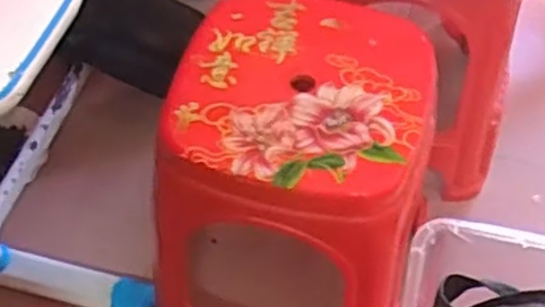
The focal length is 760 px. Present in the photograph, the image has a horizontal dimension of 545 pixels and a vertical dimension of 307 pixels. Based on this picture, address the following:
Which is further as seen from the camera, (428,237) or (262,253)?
(262,253)

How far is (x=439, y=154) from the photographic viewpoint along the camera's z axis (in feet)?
3.631

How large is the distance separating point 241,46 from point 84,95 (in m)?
0.490

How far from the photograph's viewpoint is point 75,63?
1223 millimetres

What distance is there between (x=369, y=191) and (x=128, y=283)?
19.83 inches

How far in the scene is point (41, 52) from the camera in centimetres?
53.8

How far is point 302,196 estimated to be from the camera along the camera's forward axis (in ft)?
2.368

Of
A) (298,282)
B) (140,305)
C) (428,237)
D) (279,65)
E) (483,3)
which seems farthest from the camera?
(298,282)

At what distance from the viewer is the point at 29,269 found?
3.659ft

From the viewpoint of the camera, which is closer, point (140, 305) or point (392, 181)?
point (392, 181)

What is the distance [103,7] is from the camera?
126.3cm

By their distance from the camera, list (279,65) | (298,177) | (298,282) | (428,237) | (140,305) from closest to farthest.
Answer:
(428,237) < (298,177) < (279,65) < (140,305) < (298,282)

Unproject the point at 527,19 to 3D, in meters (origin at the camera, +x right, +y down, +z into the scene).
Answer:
(0.493, -0.260, 1.475)

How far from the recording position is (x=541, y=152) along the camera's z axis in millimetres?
1238

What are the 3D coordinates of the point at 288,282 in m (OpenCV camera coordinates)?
(0.026, 0.202, 1.185)

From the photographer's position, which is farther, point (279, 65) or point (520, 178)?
point (520, 178)

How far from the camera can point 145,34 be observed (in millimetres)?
1355

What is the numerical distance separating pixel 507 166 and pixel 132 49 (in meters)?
0.643

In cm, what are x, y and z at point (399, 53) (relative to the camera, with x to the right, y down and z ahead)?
(13.7, -10.8, 82.2)

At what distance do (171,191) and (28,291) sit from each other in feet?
1.457

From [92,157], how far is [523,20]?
85.4 cm

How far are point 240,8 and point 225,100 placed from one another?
14.2 cm

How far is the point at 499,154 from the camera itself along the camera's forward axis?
1.254 metres
